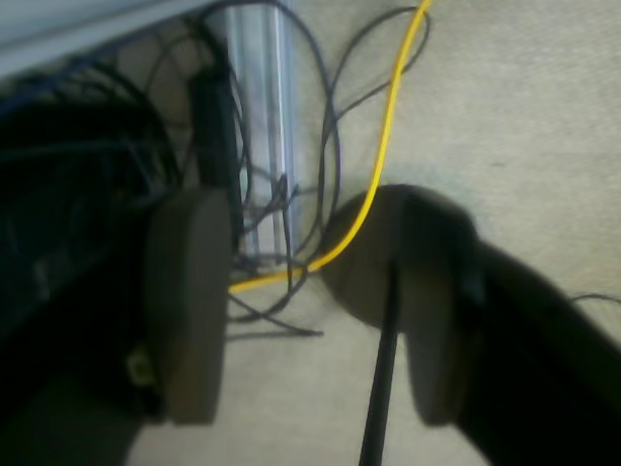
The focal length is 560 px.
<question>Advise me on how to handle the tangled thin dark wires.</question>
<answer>Loosen the tangle gently and avoid tugging, since a hard pull could tighten the loops or strain a connection.</answer>
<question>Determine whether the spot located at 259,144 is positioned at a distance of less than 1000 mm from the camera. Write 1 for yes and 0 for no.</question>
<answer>1</answer>
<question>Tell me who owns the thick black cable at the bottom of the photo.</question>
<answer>I can't tell who owns it from a photo.</answer>
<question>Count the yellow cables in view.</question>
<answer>There is one yellow cable.</answer>
